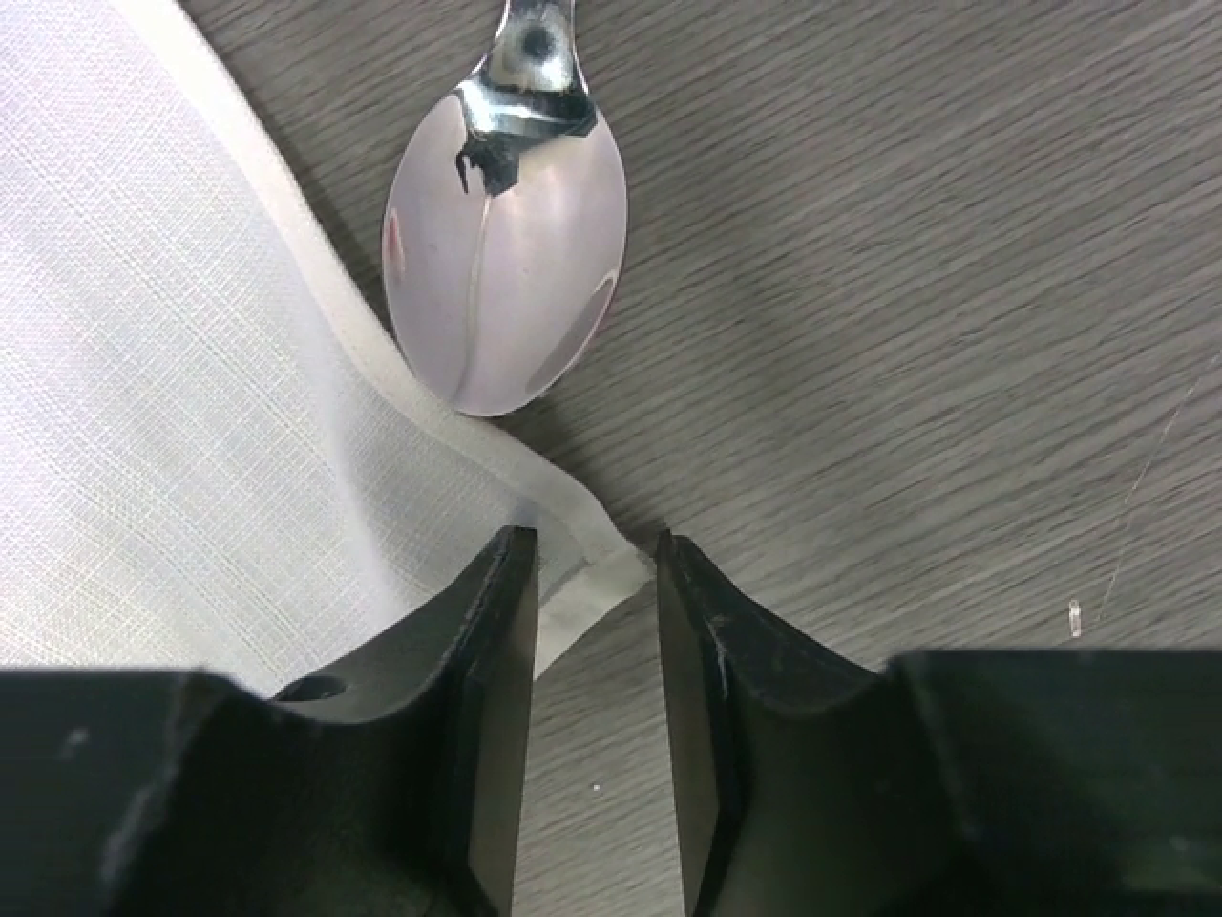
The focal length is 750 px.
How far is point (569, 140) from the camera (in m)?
0.118
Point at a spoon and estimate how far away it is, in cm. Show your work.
Location: (506, 209)
Endpoints: (388, 208), (625, 208)
Apparent span = 625 - 388 = 237 px
Real span ≈ 3.9 cm
Distance from the camera = focal length · real span / apparent span = 750 · 3.9 / 237 = 12.3 cm
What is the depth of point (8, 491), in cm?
14.6
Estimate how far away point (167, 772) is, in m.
0.033
